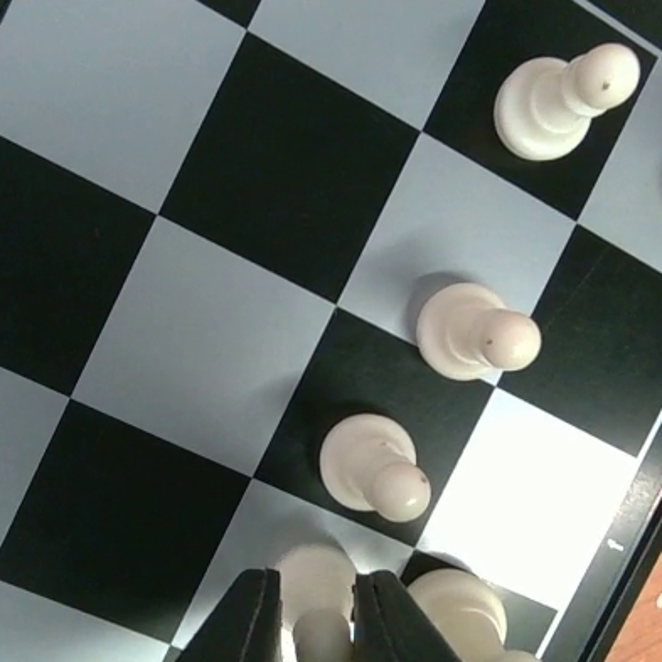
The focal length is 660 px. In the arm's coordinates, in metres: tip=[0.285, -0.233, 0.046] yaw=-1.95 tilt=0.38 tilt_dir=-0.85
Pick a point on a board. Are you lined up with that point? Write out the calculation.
Board: pixel (122, 226)
Where the gripper would land: (319, 613)
Offset right in the picture ≈ -0.028 m
Offset up in the picture ≈ 0.057 m
Picture right, in the arm's axes = (cos(yaw), sin(yaw)) = (cos(-1.95), sin(-1.95)) = (-0.370, -0.929)
Picture up, in the arm's axes = (-sin(yaw), cos(yaw)) = (0.929, -0.370)
Move = offset right × picture right + offset up × picture up = -0.028 × (-0.370, -0.929) + 0.057 × (0.929, -0.370) = (0.063, 0.005) m
Target = tip + move = (0.285, -0.233) + (0.063, 0.005) = (0.348, -0.228) m
Distance to move = √(0.063² + 0.005²) = 0.063 m
Lined up (within 0.02 m)? 0.063 ≥ 0.02, so no
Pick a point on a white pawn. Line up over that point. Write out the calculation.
White pawn: pixel (548, 101)
Where the gripper would land: (319, 613)
Offset right in the picture ≈ 0.038 m
Offset up in the picture ≈ 0.075 m
Picture right, in the arm's axes = (cos(yaw), sin(yaw)) = (cos(-1.95), sin(-1.95)) = (-0.370, -0.929)
Picture up, in the arm's axes = (-sin(yaw), cos(yaw)) = (0.929, -0.370)
Move = offset right × picture right + offset up × picture up = 0.038 × (-0.370, -0.929) + 0.075 × (0.929, -0.370) = (0.056, -0.063) m
Target = tip + move = (0.285, -0.233) + (0.056, -0.063) = (0.341, -0.296) m
Distance to move = √(0.056² + (-0.063)²) = 0.084 m
Lined up before moving (within 0.02 m)? 0.084 ≥ 0.02, so no
